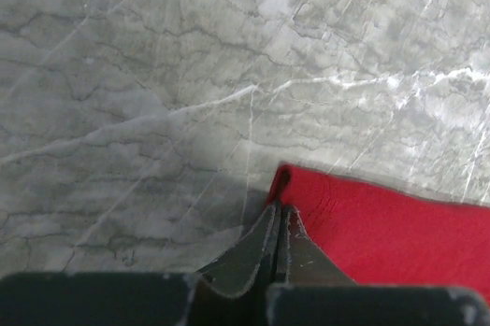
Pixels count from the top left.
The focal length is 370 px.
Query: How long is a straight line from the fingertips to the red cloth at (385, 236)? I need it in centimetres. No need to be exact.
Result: about 8 cm
